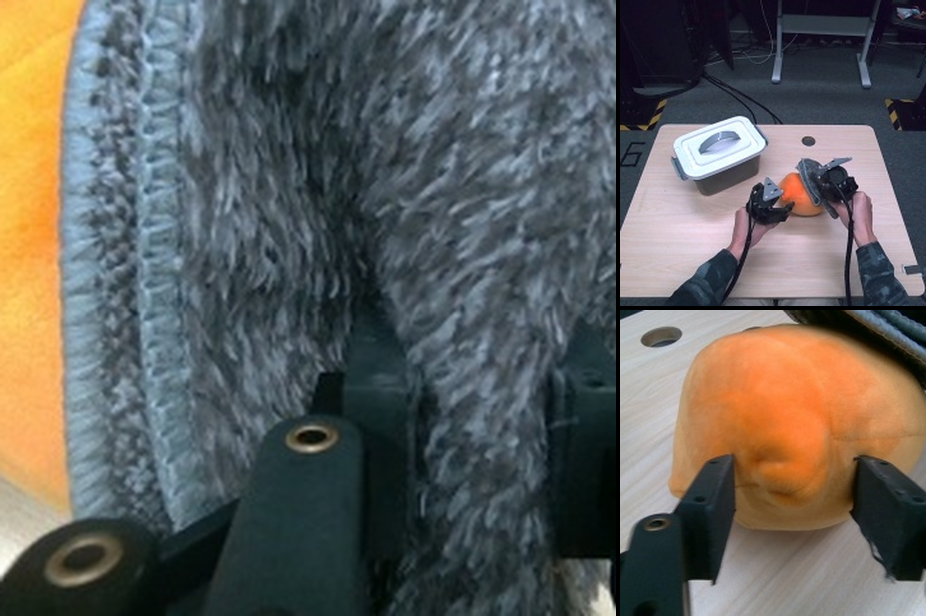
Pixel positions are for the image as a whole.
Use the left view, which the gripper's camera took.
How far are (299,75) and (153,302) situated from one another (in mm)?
32

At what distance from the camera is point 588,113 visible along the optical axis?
0.067m

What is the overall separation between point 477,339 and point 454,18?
3.7cm

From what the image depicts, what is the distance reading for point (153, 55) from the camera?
0.239 feet

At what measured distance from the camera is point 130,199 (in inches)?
2.98

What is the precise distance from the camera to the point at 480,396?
0.237 feet

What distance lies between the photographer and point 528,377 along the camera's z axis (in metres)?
0.072

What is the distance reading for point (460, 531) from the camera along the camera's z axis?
75 millimetres

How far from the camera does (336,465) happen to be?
6.5cm

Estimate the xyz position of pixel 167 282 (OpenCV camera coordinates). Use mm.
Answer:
(-16, -3, 77)

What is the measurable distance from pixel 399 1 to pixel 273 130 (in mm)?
22

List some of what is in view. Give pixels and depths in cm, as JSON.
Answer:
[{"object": "grey fleecy cloth", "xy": [416, 170], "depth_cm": 7.1}]

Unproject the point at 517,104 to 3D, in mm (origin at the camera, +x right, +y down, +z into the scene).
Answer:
(23, -23, 67)

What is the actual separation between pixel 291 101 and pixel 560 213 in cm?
3.6

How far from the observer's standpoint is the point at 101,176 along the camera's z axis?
0.248ft
